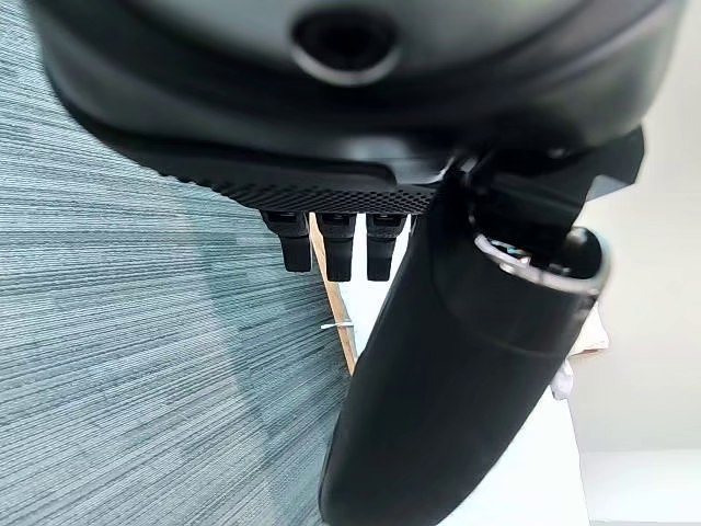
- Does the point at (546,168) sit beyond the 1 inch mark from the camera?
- Yes.
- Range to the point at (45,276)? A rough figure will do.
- 20 inches.
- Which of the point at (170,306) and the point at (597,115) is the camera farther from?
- The point at (170,306).
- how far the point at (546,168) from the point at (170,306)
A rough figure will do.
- 30 inches.
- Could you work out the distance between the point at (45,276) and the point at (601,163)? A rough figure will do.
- 28 inches.
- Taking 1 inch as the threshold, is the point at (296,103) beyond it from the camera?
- Yes.
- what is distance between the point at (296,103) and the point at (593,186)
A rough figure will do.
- 2 inches.
